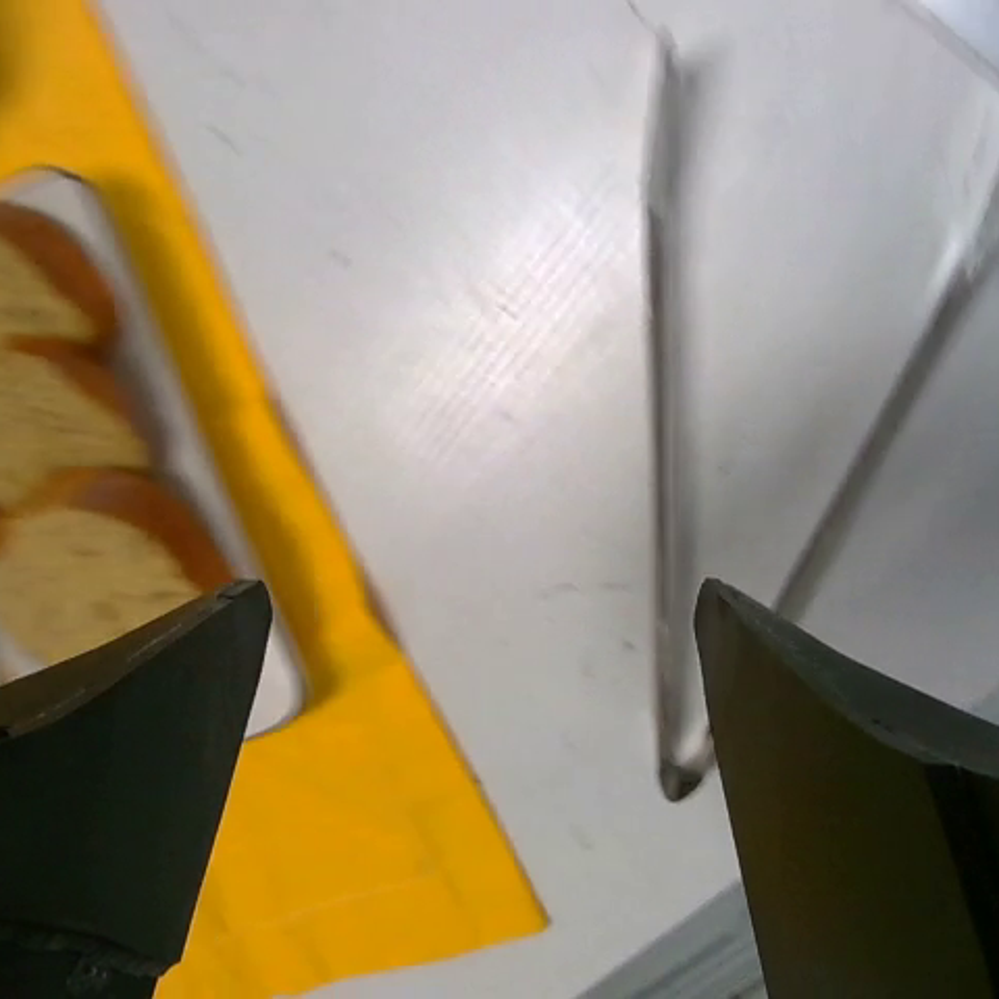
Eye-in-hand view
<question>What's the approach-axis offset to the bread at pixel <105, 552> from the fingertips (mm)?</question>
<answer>111 millimetres</answer>
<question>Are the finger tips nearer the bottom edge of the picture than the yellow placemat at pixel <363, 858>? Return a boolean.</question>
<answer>False</answer>
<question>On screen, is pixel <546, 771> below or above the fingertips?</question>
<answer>Below</answer>
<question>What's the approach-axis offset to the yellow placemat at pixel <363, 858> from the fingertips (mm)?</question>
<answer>34 millimetres</answer>
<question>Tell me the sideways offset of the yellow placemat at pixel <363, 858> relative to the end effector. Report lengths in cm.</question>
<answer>6.6 centimetres left</answer>
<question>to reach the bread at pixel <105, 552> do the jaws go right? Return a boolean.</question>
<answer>False</answer>
